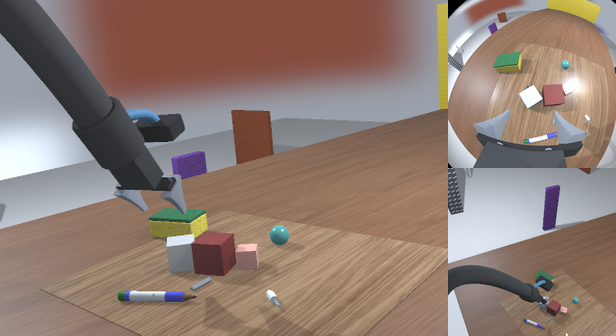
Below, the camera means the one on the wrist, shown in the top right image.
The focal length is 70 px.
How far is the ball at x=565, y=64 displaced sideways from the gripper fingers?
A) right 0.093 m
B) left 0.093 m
A) right 0.093 m
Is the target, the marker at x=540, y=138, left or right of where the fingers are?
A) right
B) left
A) right
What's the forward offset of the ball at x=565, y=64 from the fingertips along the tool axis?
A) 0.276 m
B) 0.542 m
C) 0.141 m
C) 0.141 m
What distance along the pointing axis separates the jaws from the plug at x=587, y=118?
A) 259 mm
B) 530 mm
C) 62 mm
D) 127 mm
C) 62 mm
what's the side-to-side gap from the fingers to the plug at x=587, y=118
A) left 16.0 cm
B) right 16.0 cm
B) right 16.0 cm
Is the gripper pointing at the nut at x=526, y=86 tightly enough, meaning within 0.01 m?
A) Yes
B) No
B) No
